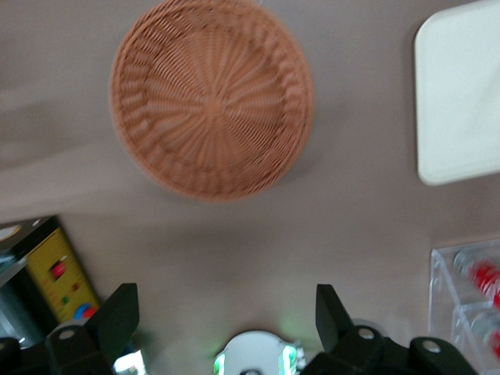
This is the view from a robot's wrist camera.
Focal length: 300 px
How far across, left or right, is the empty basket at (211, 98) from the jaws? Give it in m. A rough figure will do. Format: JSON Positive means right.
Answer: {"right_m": -0.05}
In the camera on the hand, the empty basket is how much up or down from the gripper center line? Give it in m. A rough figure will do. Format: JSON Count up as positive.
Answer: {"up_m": 0.14}
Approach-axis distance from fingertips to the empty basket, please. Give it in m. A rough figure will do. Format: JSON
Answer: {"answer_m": 0.34}
